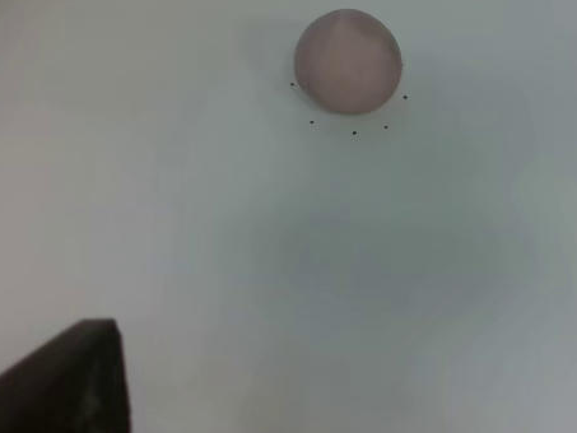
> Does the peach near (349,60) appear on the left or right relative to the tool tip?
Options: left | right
left
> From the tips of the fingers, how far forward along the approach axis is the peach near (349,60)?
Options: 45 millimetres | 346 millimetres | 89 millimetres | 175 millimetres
346 millimetres
